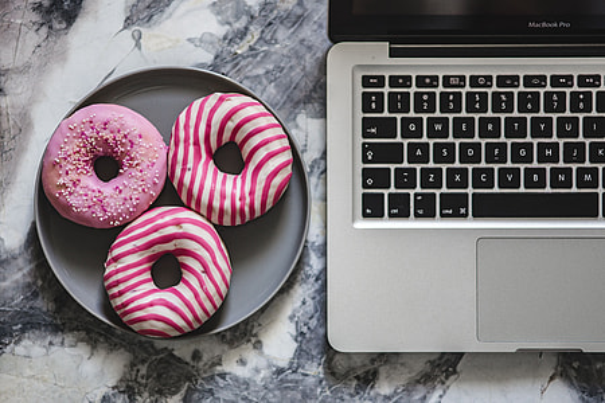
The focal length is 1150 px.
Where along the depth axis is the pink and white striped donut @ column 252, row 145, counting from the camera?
83.6 cm
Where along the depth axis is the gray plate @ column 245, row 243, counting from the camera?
86.1 cm
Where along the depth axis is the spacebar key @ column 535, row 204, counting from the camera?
84.9 cm
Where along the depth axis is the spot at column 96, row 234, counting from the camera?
85.7 cm
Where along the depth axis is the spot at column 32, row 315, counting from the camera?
87.4 cm
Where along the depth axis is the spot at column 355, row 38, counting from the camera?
84.4 cm
